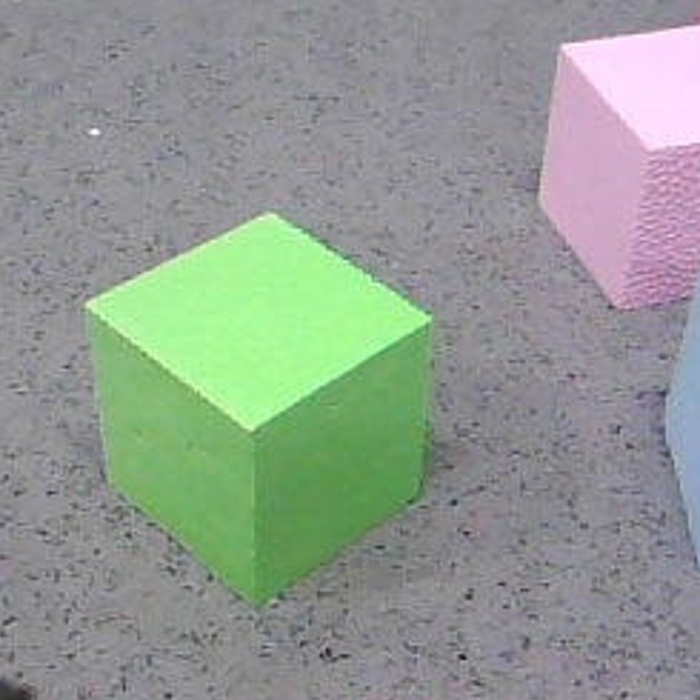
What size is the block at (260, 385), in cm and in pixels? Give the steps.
Real size ≈ 8.4 cm
Opposite edges: (175, 258), (359, 533)
Size in the image = √((359 - 175)² + (533 - 258)²) = 331 px
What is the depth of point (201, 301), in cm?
33.8
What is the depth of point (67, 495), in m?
0.374
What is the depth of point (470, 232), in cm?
47.3
